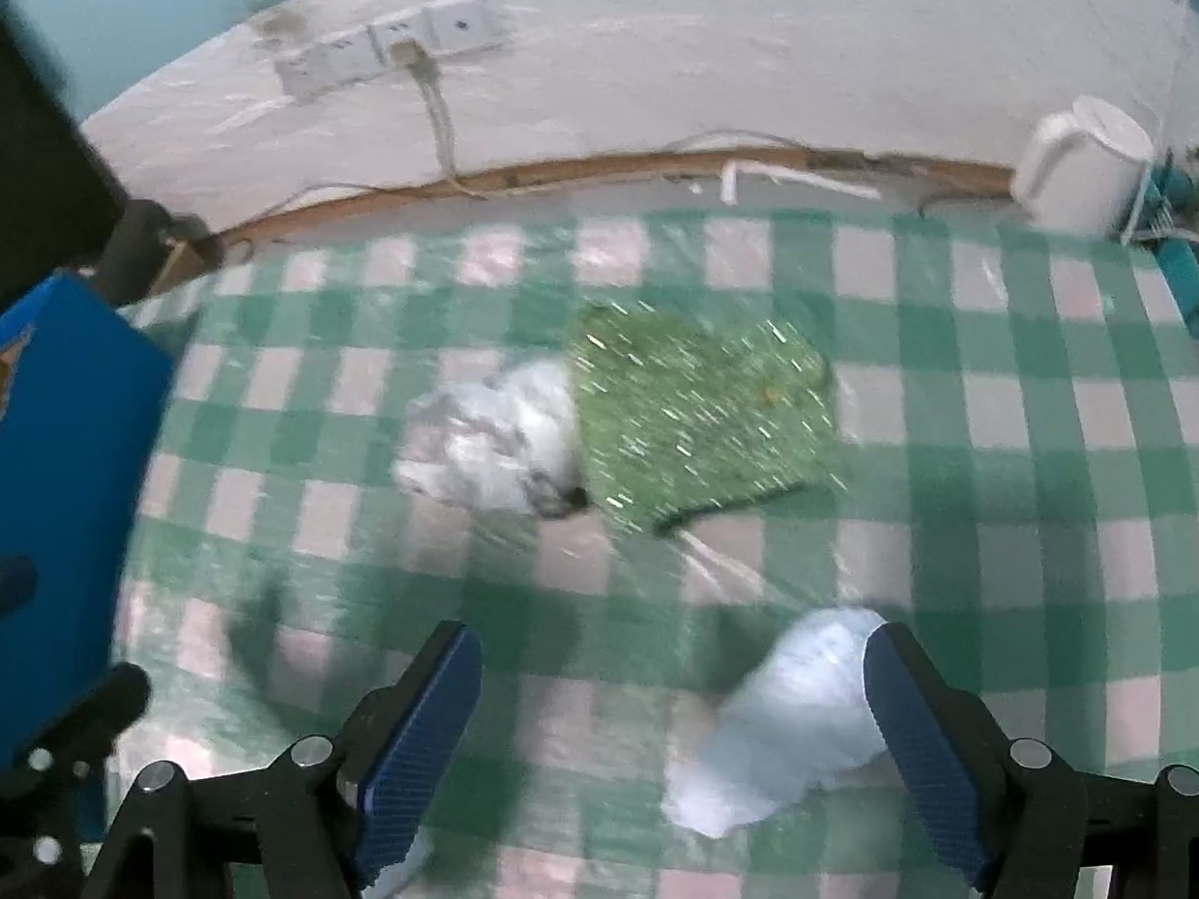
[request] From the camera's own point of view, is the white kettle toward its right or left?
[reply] Right.
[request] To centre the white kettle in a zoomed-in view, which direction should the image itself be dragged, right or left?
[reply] Left.
